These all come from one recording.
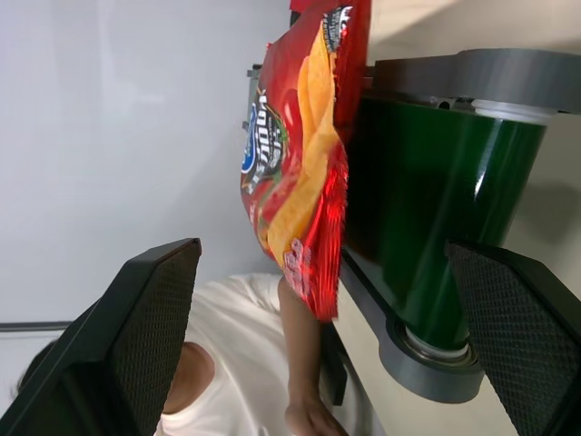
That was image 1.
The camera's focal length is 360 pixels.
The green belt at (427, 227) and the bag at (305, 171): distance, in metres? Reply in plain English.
I'd say 0.043 meters.
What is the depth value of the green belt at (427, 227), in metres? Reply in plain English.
0.108 meters, roughly.
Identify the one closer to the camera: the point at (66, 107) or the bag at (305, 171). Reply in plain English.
The bag at (305, 171) is nearer.
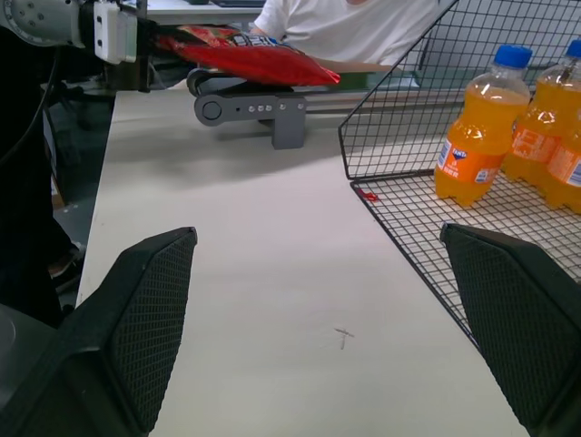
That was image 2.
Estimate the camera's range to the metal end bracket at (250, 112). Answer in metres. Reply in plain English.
Close to 0.440 meters.
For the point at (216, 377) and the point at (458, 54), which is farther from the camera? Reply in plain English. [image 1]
The point at (216, 377) is further.
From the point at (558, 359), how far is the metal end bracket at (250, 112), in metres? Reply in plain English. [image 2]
Around 0.418 meters, point to point.
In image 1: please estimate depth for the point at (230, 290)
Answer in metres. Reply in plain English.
0.832 meters.
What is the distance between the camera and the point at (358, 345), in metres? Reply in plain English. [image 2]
Approximately 0.251 meters.
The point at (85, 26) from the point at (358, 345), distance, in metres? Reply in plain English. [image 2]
Approximately 0.380 meters.
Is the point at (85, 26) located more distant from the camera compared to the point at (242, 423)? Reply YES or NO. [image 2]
YES.
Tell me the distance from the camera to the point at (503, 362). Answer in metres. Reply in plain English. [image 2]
That's 0.075 meters.
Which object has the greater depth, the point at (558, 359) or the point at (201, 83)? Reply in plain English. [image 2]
The farther one is the point at (201, 83).
